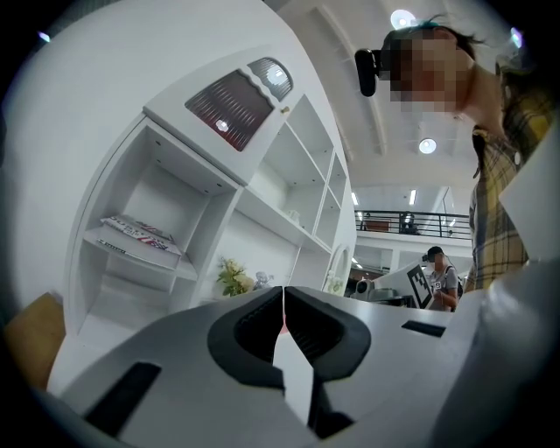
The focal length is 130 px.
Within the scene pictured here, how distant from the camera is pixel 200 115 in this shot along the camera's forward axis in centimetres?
21.6

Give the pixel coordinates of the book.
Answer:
[140, 236]

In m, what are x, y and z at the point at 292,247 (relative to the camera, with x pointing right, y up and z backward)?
(0.081, -0.157, -0.861)

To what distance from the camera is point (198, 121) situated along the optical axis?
0.692 ft

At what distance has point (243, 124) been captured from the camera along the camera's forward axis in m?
0.296

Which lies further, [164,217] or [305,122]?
[305,122]

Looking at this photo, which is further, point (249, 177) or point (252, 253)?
point (252, 253)

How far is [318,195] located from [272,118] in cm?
41.0

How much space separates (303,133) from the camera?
0.689 meters

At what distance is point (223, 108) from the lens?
25.0cm

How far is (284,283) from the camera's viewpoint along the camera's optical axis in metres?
0.827

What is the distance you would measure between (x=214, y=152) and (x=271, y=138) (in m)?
0.189

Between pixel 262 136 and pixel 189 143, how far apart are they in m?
0.201

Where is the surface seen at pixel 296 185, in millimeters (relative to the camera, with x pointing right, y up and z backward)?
(93, 222, -757)

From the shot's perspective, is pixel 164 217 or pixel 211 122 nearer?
pixel 211 122

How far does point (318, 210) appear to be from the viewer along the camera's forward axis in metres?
0.613

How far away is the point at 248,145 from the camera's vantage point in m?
0.307

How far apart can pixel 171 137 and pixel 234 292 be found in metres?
0.540
